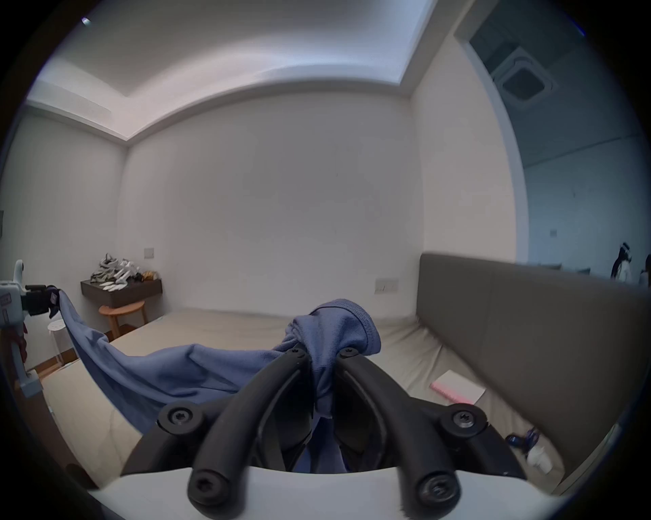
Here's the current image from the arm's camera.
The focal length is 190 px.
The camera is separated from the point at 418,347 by 3.0 ft.
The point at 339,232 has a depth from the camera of 4.4 ft.
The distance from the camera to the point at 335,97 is 4.1 ft.
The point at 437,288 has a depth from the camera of 3.4 ft.
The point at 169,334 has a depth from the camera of 3.0 ft.
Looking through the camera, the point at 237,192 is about 4.4 ft away.
